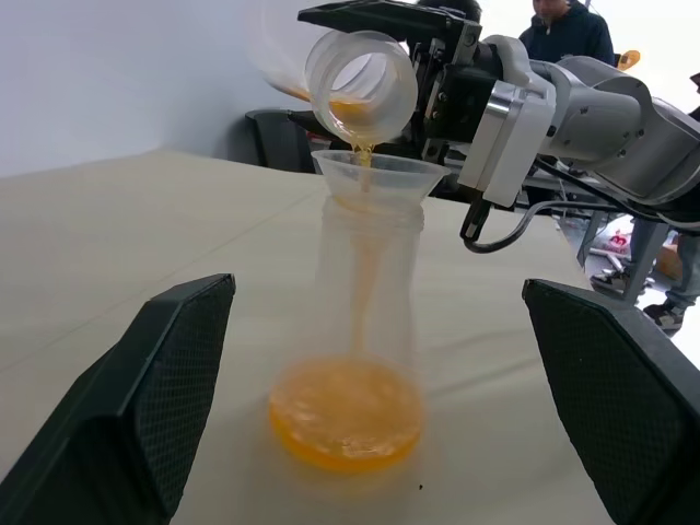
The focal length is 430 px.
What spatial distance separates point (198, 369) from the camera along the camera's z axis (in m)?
0.077

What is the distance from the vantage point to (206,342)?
0.267ft

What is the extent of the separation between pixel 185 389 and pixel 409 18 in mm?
192

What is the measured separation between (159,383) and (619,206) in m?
0.341

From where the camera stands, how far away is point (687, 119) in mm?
256

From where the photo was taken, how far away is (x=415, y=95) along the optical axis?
0.199m

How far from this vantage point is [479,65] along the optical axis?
0.213 m

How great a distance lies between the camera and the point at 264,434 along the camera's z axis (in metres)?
0.247

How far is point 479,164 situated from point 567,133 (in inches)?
3.03

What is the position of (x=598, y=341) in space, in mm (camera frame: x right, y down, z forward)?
(43, 13, 73)

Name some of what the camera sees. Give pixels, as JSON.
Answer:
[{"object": "orange liquid", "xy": [345, 409]}]

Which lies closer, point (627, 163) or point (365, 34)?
point (365, 34)

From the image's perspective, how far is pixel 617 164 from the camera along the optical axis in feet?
0.882

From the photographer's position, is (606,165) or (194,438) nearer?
(194,438)

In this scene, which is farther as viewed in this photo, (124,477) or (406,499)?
(406,499)

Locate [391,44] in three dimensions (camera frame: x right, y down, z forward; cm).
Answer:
(1.9, -9.8, 19.1)

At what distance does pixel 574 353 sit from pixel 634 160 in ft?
0.798

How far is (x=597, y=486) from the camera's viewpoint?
73 millimetres
